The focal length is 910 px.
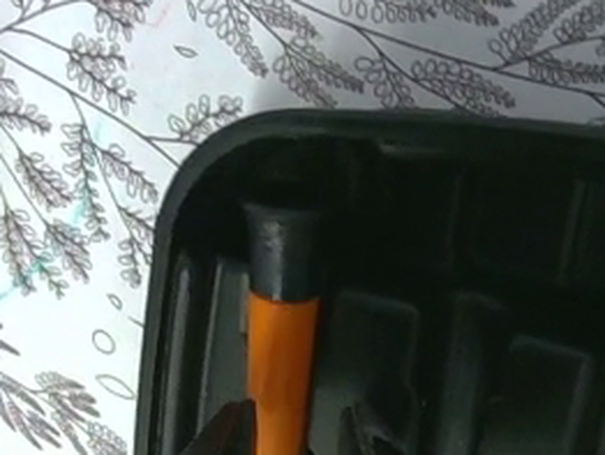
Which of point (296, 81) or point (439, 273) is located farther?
point (296, 81)

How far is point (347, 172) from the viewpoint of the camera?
14.2 cm

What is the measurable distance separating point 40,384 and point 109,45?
0.09 meters

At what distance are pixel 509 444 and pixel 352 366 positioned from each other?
28mm

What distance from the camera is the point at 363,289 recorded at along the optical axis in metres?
0.15

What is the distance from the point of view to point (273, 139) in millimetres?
136

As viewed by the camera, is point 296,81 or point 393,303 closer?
point 393,303

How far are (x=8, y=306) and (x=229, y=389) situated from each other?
0.09m

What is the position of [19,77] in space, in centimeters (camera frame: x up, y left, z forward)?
(3.3, 6.3, 20.3)

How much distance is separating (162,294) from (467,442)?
0.06 m

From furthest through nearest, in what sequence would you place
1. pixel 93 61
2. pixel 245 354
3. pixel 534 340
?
1. pixel 93 61
2. pixel 245 354
3. pixel 534 340

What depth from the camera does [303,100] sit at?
171mm

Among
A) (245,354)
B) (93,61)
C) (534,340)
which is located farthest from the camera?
(93,61)

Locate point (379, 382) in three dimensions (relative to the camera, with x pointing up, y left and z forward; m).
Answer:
(-0.026, -0.013, 0.147)

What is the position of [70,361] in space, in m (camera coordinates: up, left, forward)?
(-0.033, 0.056, 0.217)

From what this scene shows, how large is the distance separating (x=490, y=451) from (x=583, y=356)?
22 millimetres

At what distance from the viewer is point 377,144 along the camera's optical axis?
132 millimetres

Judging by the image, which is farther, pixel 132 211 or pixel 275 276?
pixel 132 211

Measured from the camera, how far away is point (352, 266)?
0.495 ft

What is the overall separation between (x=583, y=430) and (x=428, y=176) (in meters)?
0.05

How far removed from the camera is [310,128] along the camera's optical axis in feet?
0.43

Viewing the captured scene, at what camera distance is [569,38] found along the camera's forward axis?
0.478 feet

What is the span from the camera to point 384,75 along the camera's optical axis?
0.532 feet
